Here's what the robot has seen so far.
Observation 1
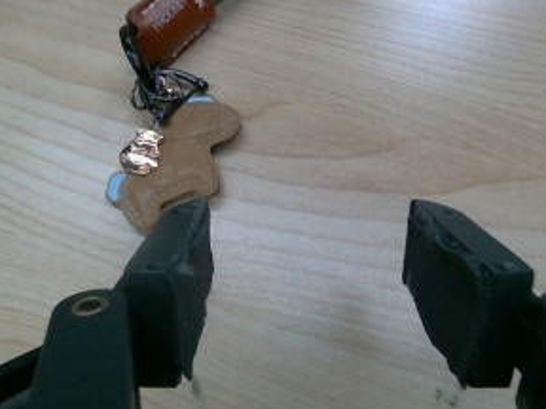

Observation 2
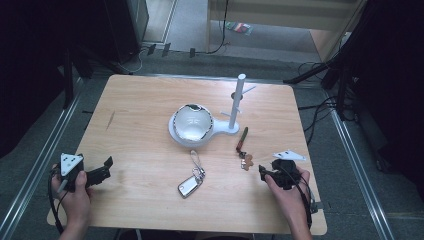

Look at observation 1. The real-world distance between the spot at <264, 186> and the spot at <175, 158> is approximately 34 millimetres.
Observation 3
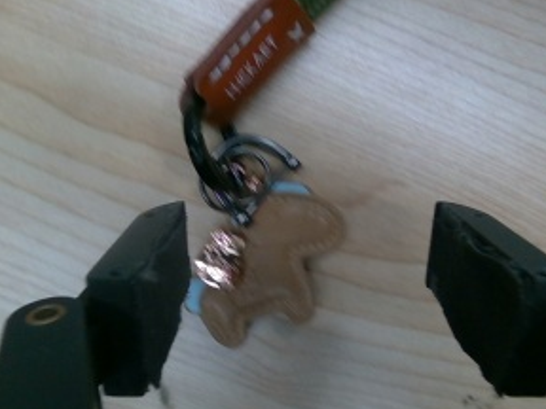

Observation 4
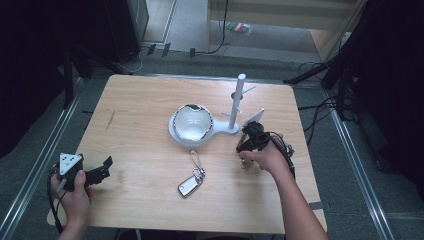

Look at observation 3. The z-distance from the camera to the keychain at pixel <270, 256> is 126 millimetres.
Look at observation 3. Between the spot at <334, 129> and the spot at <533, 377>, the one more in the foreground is the spot at <533, 377>.
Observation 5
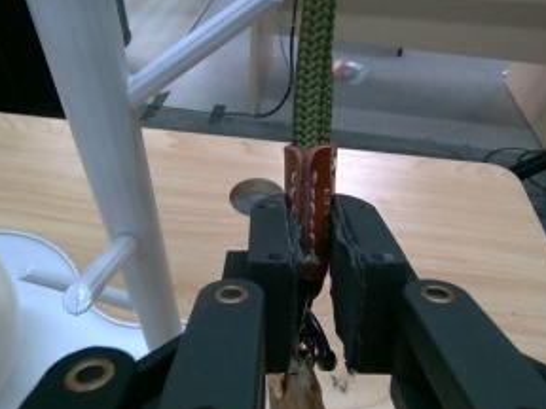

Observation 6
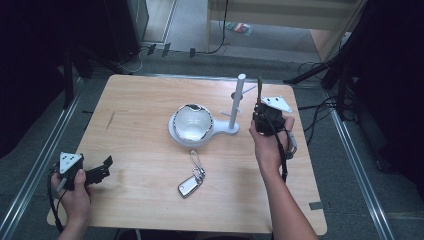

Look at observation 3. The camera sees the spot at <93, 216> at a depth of 131 millimetres.
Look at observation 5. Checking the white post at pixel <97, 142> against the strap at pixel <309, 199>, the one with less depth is the strap.
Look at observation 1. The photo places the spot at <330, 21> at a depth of 186 millimetres.
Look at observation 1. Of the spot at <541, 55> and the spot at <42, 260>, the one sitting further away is the spot at <541, 55>.
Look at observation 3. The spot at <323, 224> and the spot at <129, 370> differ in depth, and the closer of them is the spot at <129, 370>.
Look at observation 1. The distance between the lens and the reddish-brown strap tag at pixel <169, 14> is 163 millimetres.
